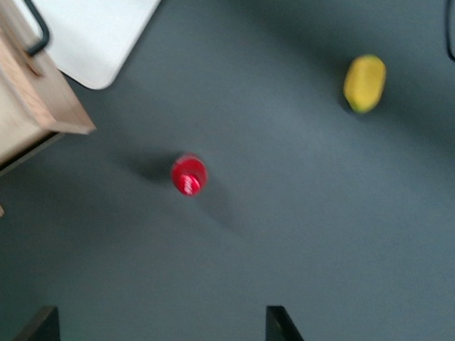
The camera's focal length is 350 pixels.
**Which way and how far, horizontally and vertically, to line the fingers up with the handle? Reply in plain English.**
About 4.9 in left and 7.3 in up.

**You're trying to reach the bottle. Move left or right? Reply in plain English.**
The bottle? right.

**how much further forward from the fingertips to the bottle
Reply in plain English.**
About 12.1 in.

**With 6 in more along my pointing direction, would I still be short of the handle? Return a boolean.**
True

